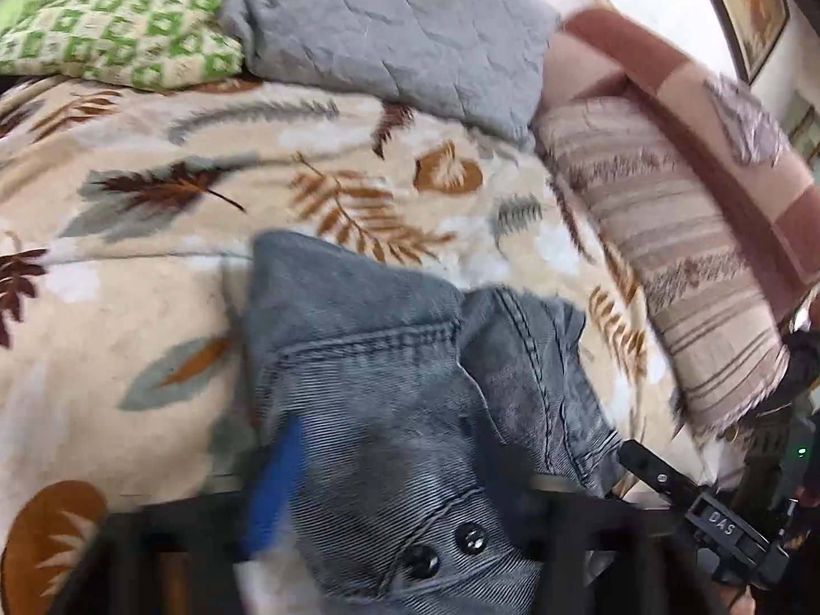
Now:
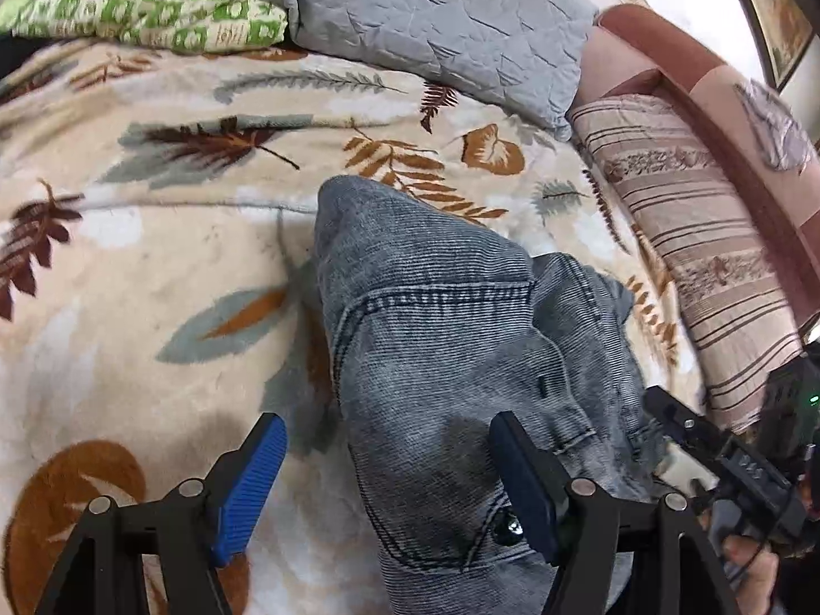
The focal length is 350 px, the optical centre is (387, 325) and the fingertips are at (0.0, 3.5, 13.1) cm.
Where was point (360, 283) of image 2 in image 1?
[276, 340]
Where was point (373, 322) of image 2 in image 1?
[287, 377]
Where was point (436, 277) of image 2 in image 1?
[351, 329]
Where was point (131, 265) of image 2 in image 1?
[91, 319]
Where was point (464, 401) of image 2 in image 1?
[383, 444]
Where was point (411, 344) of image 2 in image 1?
[326, 396]
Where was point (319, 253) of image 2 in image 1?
[249, 308]
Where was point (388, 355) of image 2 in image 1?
[302, 408]
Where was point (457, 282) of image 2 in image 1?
[373, 332]
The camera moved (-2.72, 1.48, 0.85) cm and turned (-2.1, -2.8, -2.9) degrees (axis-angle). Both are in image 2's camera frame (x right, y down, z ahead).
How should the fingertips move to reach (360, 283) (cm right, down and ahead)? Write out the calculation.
Match in image 1: (276, 340)
Lens distortion: small
With the camera's turn undone = (276, 340) rotated by (2.1, 2.8, 2.9) degrees = (294, 322)
Disparity in x = 294 - 360 = -66 px
Pixels from centre = 294 - 387 = -93 px
Depth = (focal length × move right - pixels from centre × move ahead) / disparity = (350 × (-2.72) - (-93) × 0.85) / (-66) = (-952 - (-79.05)) / (-66) = -872.95 / (-66) = 13.2 cm
Right of the camera = (x - centre x) × depth / focal length = (360 - 387) × 13.2 / 350 = -1.0 cm
Down from the camera = (y - centre y) × depth / focal length = (283 - 325) × 13.2 / 350 = -1.6 cm
Offset = (right, down, depth) - fingertips = (-1.0, -1.6, 13.2) - (0.0, 3.5, 13.1) = (-1.0, -5.1, 0.1) cm
Would the fingertips close on that exact spot? no
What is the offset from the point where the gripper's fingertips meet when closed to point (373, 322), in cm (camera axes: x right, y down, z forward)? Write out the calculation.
Match in image 1: (287, 377)
Lens distortion: small
With the camera's turn undone = (287, 377) rotated by (2.1, 2.8, 2.9) degrees = (304, 359)
Disparity in x = 304 - 373 = -69 px
Pixels from centre = 304 - 387 = -83 px
Depth = (focal length × move right - pixels from centre × move ahead) / disparity = (350 × (-2.72) - (-83) × 0.85) / (-69) = (-952 - (-70.55)) / (-69) = -881.45 / (-69) = 12.8 cm
Right of the camera = (x - centre x) × depth / focal length = (373 - 387) × 12.8 / 350 = -0.5 cm
Down from the camera = (y - centre y) × depth / focal length = (322 - 325) × 12.8 / 350 = -0.1 cm
Offset = (right, down, depth) - fingertips = (-0.5, -0.1, 12.8) - (0.0, 3.5, 13.1) = (-0.5, -3.6, -0.3) cm
Would the fingertips close on that exact spot? no
